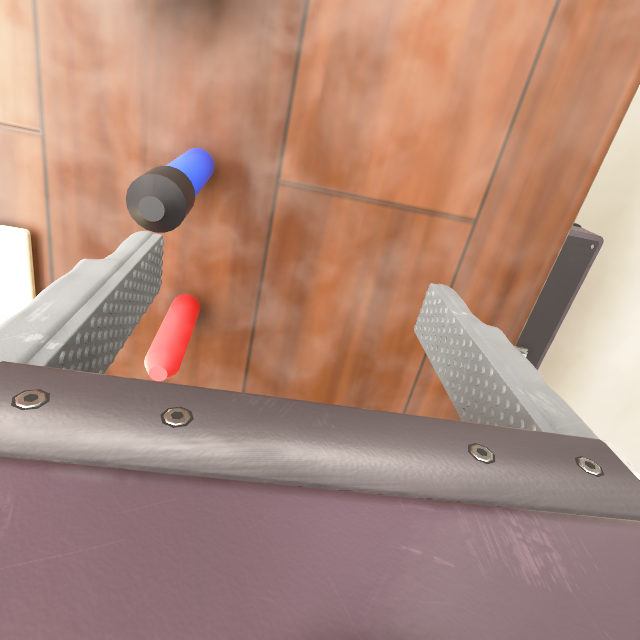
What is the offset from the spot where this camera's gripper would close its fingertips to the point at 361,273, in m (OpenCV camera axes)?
(0.040, -0.019, 0.132)

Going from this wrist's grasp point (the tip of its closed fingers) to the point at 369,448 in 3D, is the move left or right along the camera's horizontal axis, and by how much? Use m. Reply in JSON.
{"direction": "right", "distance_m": 0.017}

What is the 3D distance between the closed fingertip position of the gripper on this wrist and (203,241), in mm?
137

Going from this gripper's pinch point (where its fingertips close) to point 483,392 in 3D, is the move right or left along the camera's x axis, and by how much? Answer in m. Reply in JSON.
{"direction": "right", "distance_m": 0.059}

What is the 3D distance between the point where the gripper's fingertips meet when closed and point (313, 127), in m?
0.134

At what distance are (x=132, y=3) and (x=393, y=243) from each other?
0.672ft

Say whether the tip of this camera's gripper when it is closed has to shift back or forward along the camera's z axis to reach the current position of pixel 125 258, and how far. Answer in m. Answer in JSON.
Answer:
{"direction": "back", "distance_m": 0.043}

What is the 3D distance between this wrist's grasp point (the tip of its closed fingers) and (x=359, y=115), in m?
0.143

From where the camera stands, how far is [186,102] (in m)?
0.257

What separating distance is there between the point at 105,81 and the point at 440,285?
22.1cm

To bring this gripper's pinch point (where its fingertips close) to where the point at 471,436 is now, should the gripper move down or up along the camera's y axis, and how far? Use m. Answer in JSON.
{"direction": "down", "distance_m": 0.035}

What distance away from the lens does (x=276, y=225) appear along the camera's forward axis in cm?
29.6

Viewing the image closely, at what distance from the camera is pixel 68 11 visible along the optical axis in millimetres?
233

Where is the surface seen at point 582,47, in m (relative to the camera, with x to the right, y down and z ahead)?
(0.157, -0.163, 0.262)

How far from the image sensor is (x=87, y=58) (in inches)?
9.57

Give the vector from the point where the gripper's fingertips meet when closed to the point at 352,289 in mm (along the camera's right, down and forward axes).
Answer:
(33, -8, 138)

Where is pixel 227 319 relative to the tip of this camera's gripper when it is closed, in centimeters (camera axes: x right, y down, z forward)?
(-5.9, 1.4, 14.0)

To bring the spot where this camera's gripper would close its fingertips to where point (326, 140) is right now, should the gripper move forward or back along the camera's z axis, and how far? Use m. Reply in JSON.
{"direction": "forward", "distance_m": 0.089}

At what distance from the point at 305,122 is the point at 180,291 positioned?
14.2 cm

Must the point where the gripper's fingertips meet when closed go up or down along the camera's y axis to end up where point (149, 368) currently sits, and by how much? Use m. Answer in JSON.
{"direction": "down", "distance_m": 0.041}
